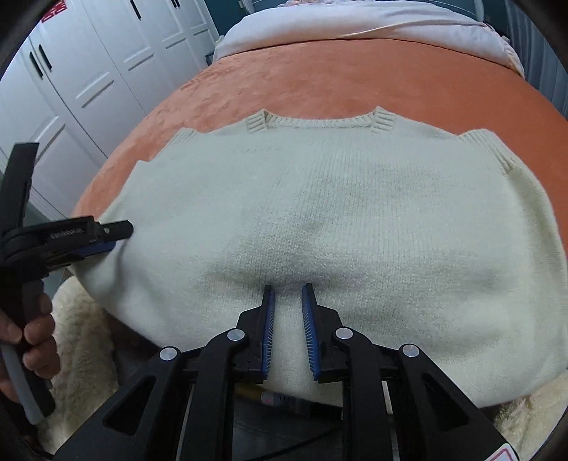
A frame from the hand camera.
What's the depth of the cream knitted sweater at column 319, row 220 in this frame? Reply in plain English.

5.1 inches or so.

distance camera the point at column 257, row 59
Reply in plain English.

The point at column 257, row 59 sits about 21.7 inches away.

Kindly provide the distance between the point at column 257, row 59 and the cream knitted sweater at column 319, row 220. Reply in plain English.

About 29.0 inches apart.

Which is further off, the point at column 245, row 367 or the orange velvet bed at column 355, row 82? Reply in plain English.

My answer is the orange velvet bed at column 355, row 82.

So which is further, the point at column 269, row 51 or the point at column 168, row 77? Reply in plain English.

It would be the point at column 168, row 77.

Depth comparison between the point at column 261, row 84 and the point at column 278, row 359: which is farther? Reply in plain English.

The point at column 261, row 84 is the more distant one.

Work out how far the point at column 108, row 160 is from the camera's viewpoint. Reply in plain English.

Roughly 16.2 inches.

